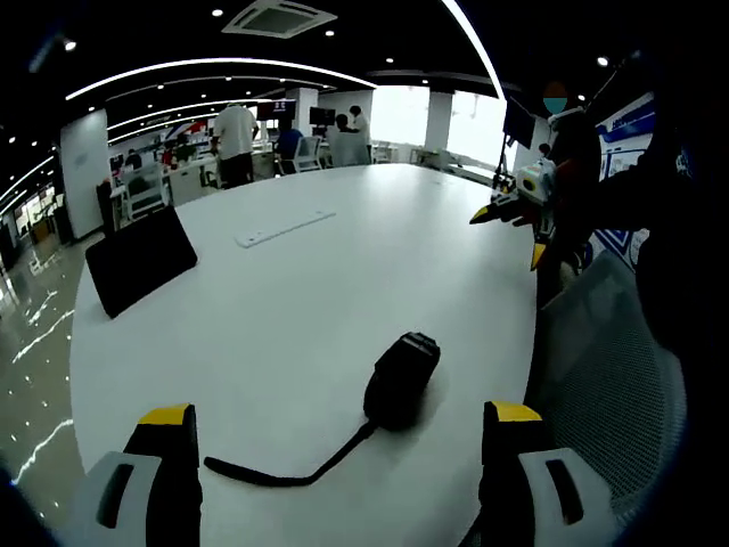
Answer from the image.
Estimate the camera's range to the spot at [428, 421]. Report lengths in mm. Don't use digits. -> two hundred twenty-one millimetres
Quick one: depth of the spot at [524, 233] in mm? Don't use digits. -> six hundred sixty-four millimetres
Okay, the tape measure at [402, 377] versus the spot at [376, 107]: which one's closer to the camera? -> the tape measure at [402, 377]
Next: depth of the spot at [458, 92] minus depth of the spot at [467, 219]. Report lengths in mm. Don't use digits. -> three thousand one hundred ten millimetres
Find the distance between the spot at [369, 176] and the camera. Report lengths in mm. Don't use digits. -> one thousand eighty-two millimetres
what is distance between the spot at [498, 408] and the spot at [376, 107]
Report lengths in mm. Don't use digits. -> seven thousand eighteen millimetres
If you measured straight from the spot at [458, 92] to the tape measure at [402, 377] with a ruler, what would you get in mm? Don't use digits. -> six thousand three hundred twenty-seven millimetres
